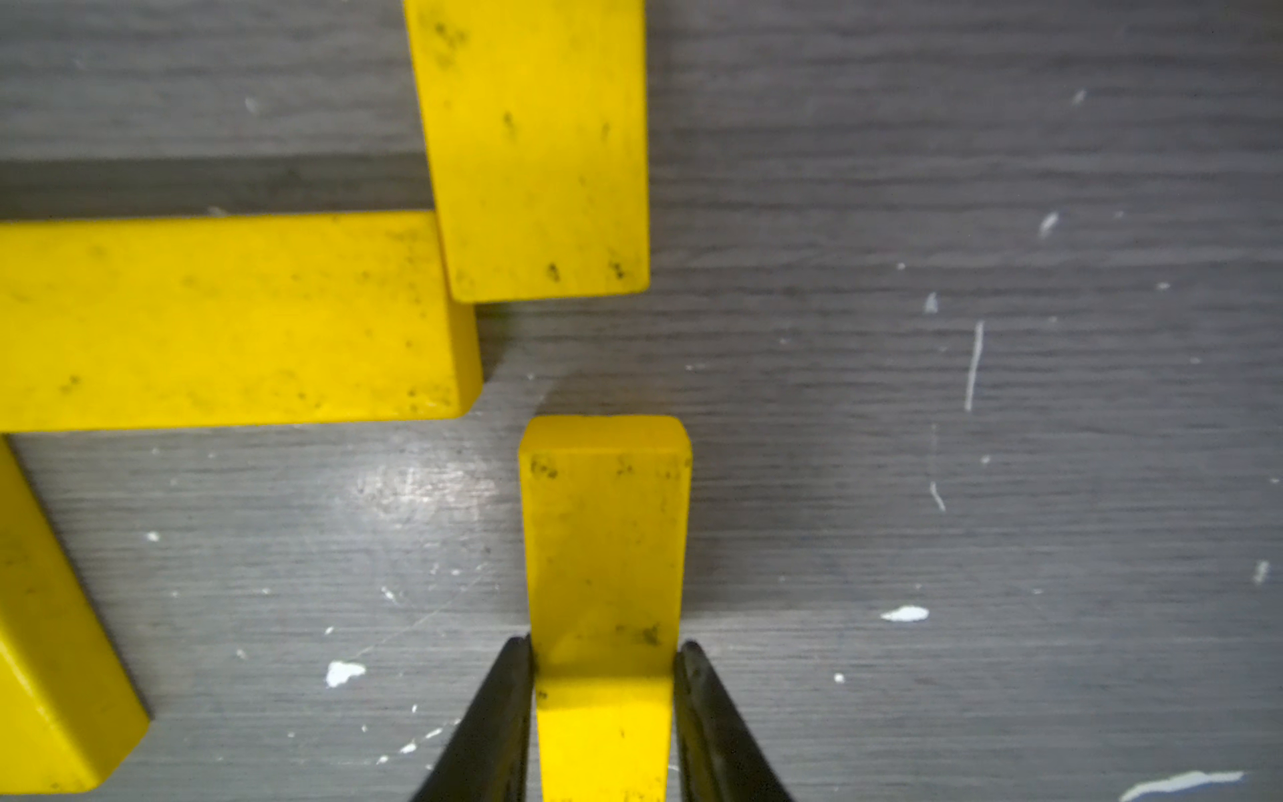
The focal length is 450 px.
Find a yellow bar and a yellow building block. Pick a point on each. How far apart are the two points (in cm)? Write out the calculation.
Yellow bar: pixel (603, 469), depth ≈ 7.3 cm
Yellow building block: pixel (532, 73), depth ≈ 5.5 cm
Offset across the image ≈ 4.9 cm
Depth offset = 7.3 − 5.5 = 1.8 cm
Total distance = √(offset across the image² + depth offset²) = √(4.9² + 1.8²) = 5.2 cm
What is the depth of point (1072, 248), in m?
0.076
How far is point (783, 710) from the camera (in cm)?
11.2
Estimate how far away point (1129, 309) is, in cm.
8.0
